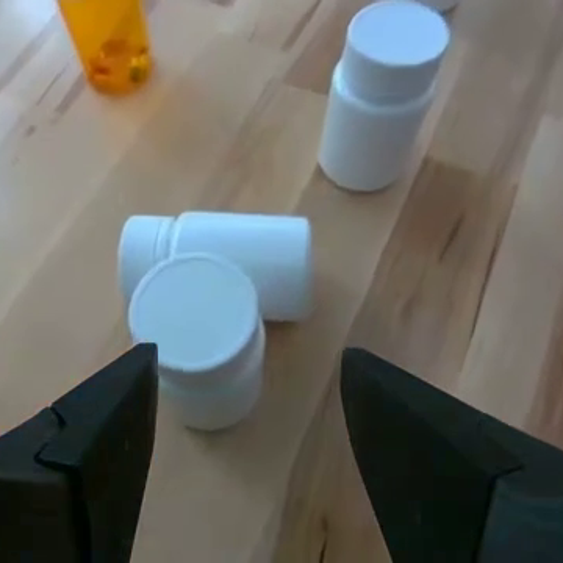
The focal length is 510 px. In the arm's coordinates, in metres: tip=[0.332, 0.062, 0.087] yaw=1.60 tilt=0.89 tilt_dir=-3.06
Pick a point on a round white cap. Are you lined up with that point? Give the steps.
Round white cap: at (398, 30)
Where the gripper would land if it went straight down: (255, 460)
Error right in the picture ≈ 0.057 m
Error up in the picture ≈ 0.130 m
Picture right, in the arm's axes = (cos(yaw), sin(yaw)) = (cos(1.60), sin(1.60)) = (-0.029, 1.000)
Picture up, in the arm's axes = (-sin(yaw), cos(yaw)) = (-1.000, -0.029)
Move = error right × picture right + error up × picture up = 0.057 × (-0.029, 1.000) + 0.130 × (-1.000, -0.029) = (-0.132, 0.053) m
Target = tip + move = (0.332, 0.062) + (-0.132, 0.053) = (0.200, 0.115) m
Length of the move = √((-0.132)² + 0.053²) = 0.142 m
Lined up (within 0.02 m)? 0.142 ≥ 0.02, so no
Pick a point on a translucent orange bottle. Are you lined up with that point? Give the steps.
Translucent orange bottle: at (119, 64)
Where the gripper would land if it went straight down: (255, 460)
Error right in the picture ≈ -0.061 m
Error up in the picture ≈ 0.193 m
Picture right, in the arm's axes = (cos(yaw), sin(yaw)) = (cos(1.60), sin(1.60)) = (-0.029, 1.000)
Picture up, in the arm's axes = (-sin(yaw), cos(yaw)) = (-1.000, -0.029)
Move = error right × picture right + error up × picture up = -0.061 × (-0.029, 1.000) + 0.193 × (-1.000, -0.029) = (-0.191, -0.067) m
Target = tip + move = (0.332, 0.062) + (-0.191, -0.067) = (0.141, -0.005) m
Length of the move = √((-0.191)² + (-0.067)²) = 0.202 m
Lined up (within 0.02 m)? 0.202 ≥ 0.02, so no
